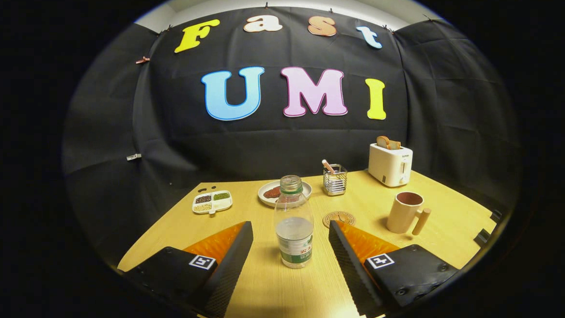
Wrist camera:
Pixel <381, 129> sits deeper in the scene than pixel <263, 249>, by 55.7 cm.
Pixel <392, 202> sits 43.7 cm from the camera.
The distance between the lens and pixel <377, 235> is 30.0 cm.
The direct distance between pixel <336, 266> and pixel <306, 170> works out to 63.8 cm.
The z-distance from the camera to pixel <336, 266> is 23.3 cm.
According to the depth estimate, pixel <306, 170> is 84.6 cm from the camera.
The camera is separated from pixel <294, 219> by 19.6 cm.
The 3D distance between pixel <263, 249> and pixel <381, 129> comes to 99.5 cm.
